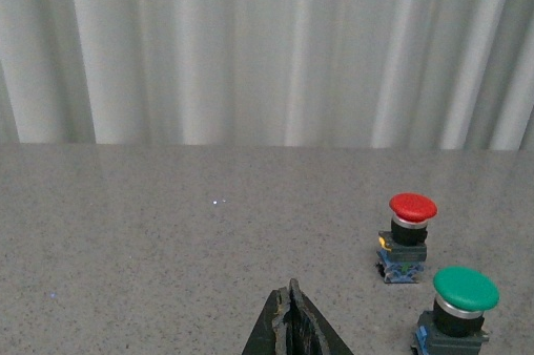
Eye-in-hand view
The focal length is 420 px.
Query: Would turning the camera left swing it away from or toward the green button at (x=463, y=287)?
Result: away from
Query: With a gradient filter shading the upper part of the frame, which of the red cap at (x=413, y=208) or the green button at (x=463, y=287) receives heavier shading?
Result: the red cap
